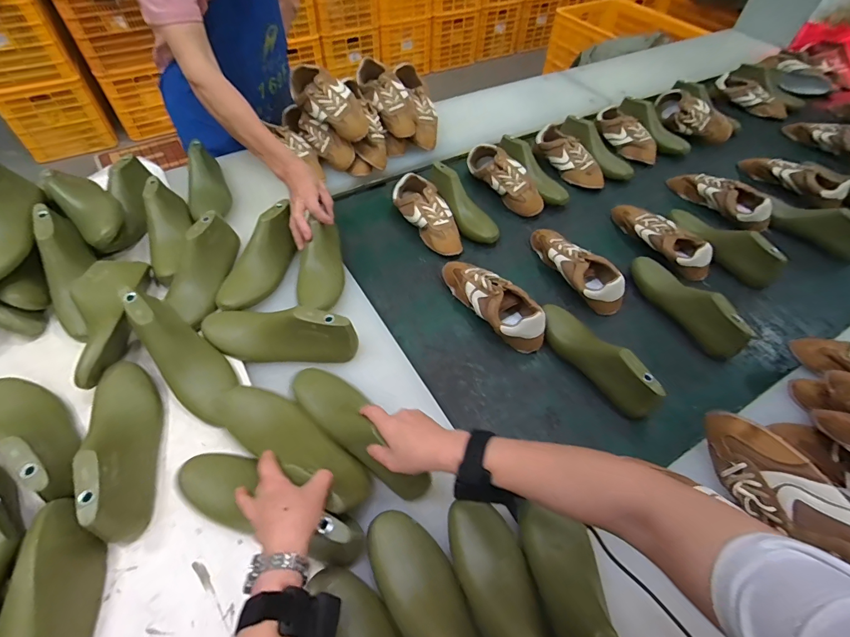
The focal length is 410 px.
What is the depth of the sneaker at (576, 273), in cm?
83.9
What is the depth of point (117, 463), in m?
0.499
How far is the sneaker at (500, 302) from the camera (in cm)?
76.7
